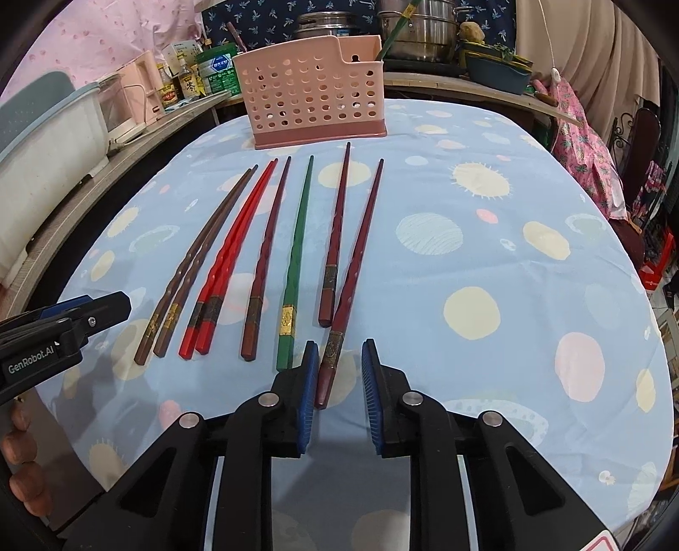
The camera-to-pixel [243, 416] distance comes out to 6.7 centimetres.
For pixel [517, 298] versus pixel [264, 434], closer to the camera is pixel [264, 434].
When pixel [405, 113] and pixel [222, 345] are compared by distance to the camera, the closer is pixel [222, 345].
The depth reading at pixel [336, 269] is 16.4 centimetres.
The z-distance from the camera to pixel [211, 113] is 55.3 centimetres.
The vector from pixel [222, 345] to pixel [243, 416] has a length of 8.6 centimetres.
